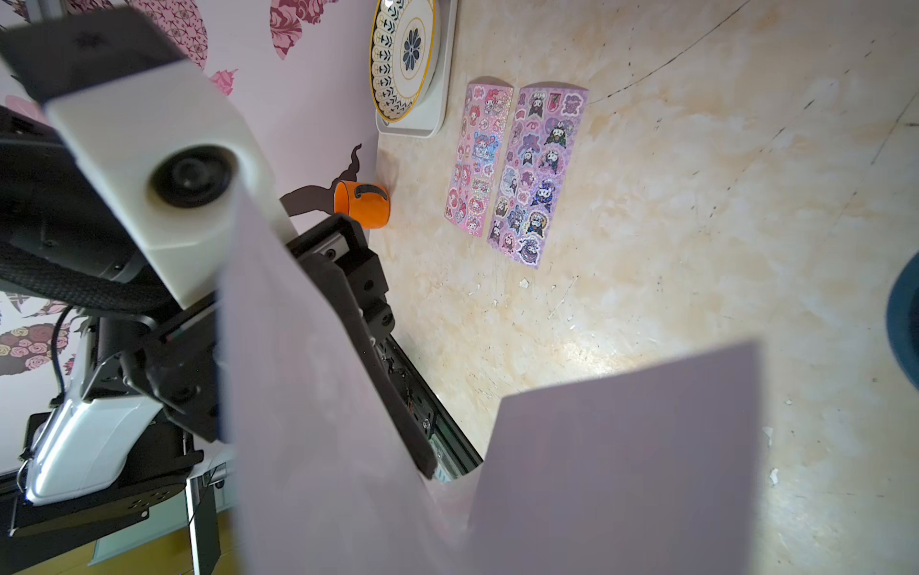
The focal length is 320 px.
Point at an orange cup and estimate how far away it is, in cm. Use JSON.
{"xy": [362, 200], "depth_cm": 58.8}
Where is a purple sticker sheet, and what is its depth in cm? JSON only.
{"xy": [550, 109], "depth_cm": 32.4}
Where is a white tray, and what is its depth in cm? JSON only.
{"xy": [422, 120], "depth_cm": 50.7}
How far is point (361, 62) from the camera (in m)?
0.636
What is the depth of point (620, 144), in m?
0.278
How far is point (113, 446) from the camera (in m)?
0.267
